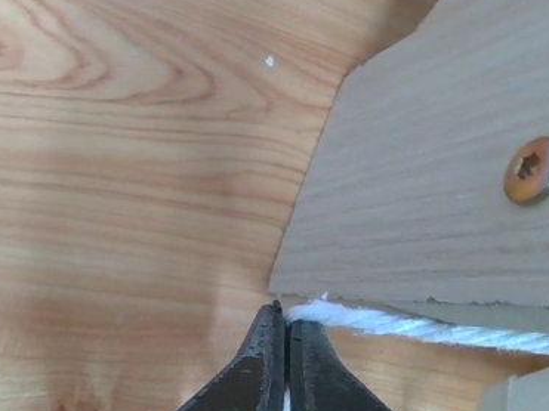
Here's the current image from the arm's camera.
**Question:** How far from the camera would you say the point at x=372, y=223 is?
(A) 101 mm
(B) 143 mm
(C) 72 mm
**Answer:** B

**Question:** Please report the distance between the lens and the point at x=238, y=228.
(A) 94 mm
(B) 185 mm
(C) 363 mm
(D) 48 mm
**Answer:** B

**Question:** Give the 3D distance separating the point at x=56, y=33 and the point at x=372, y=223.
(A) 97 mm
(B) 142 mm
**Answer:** A

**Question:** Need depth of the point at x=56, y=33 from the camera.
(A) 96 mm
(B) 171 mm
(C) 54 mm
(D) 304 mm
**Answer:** B

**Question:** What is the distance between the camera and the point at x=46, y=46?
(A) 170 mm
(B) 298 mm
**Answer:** A

